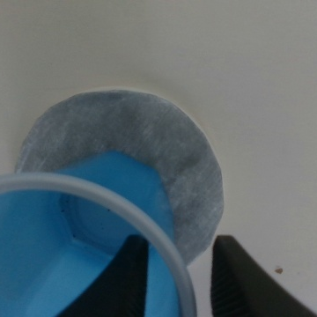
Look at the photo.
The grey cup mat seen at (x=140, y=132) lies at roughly seventeen centimetres from the camera.
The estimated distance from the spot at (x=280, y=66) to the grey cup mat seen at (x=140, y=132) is six centimetres.
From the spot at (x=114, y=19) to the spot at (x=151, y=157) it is six centimetres.
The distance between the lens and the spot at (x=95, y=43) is seventeen centimetres.
